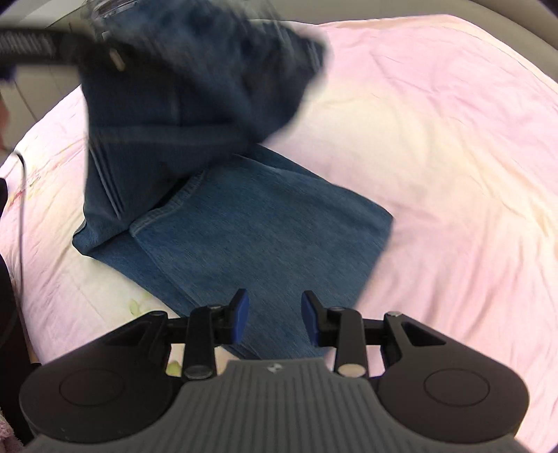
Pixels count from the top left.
[request] please estimate depth for the point at 491,233
[millimeters]
[reply] 252
[request] Which is nearer in depth, the point at 486,208 or the point at 475,93?
[reply] point at 486,208
[request] does the point at 434,268 sit closer to the lens than the point at 396,339 does
Answer yes or no.
[reply] no
[request] Give an estimate of the distance between the point at 486,208 and the point at 440,133. [millimeters]
[reply] 144
